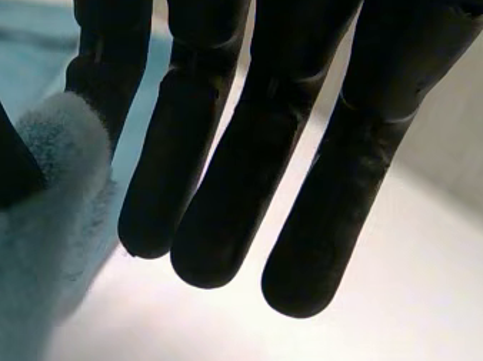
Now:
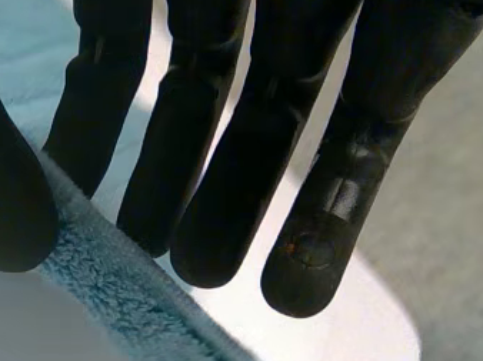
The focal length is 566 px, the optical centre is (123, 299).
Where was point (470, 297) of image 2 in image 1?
out of view
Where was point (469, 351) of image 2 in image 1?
out of view
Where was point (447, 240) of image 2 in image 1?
out of view
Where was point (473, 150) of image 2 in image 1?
out of view
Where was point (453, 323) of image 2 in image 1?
out of view
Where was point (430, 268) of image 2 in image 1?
out of view
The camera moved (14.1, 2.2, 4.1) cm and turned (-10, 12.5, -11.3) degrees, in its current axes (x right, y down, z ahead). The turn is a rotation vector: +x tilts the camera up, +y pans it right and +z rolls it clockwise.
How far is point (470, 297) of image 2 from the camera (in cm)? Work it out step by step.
Same point in image 1: out of view, so can't triangulate
Depth by eye ≈ 64.7 cm
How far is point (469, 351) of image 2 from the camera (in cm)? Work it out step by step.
Same point in image 1: out of view, so can't triangulate
Depth by eye ≈ 67.5 cm
